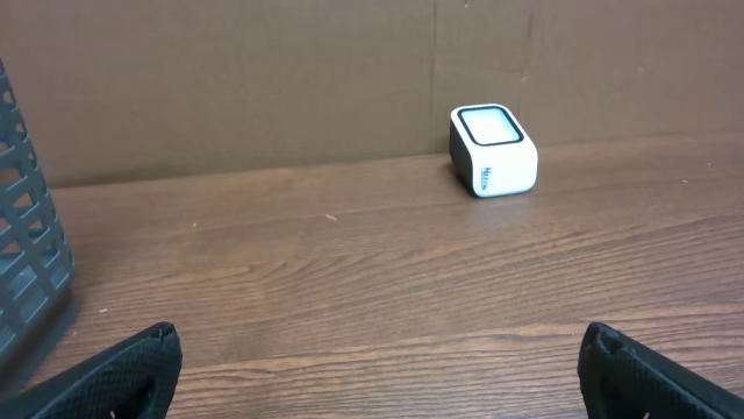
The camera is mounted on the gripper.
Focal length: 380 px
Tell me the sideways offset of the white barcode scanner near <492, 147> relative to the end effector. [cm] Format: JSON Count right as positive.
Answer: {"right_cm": 15.0}
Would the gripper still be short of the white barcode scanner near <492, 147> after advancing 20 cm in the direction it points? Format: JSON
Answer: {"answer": true}
